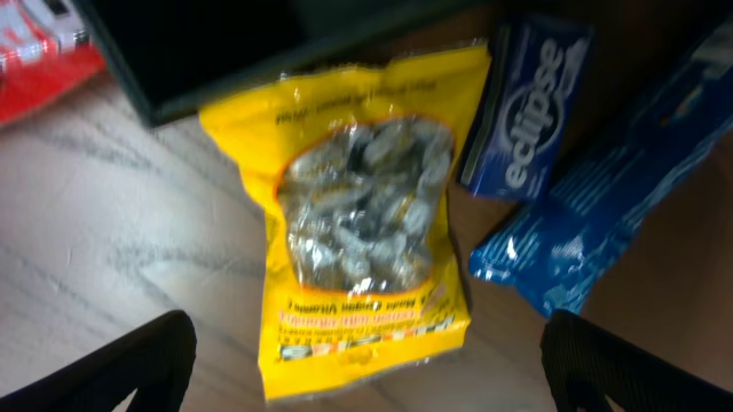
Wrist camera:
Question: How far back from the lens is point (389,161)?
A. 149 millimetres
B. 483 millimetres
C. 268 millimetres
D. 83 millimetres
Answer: A. 149 millimetres

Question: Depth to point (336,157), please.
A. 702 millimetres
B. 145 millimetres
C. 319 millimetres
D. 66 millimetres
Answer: B. 145 millimetres

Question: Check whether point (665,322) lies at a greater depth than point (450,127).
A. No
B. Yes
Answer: B. Yes

